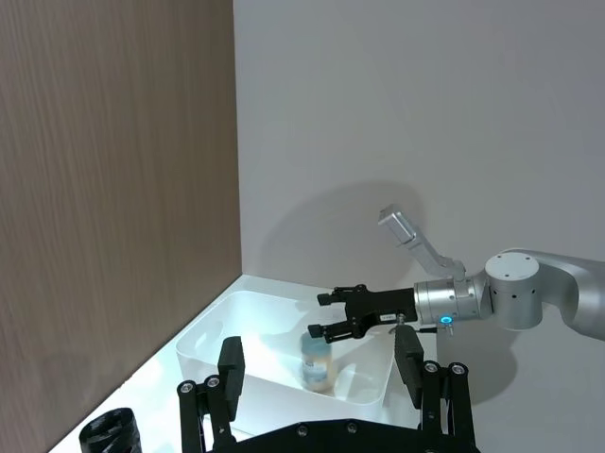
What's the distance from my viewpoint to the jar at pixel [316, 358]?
57.9 cm
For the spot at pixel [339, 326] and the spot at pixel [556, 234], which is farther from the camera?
The spot at pixel [556, 234]
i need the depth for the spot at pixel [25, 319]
44.2 cm
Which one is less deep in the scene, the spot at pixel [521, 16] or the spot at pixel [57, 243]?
The spot at pixel [57, 243]
